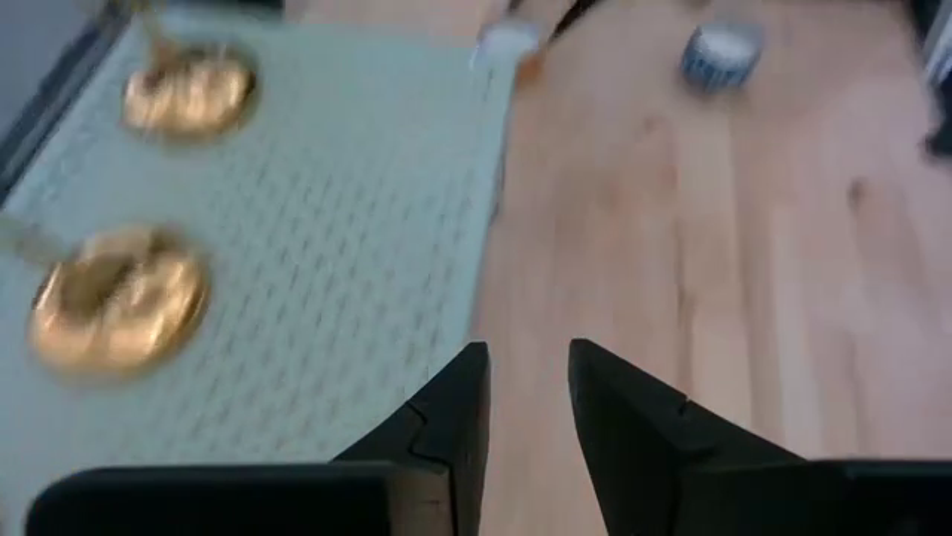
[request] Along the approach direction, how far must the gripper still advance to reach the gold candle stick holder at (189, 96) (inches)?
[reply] Approximately 5.6 inches.
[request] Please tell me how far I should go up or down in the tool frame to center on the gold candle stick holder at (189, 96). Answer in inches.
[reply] Up 2.2 inches.
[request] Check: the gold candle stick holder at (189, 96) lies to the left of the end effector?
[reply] Yes.
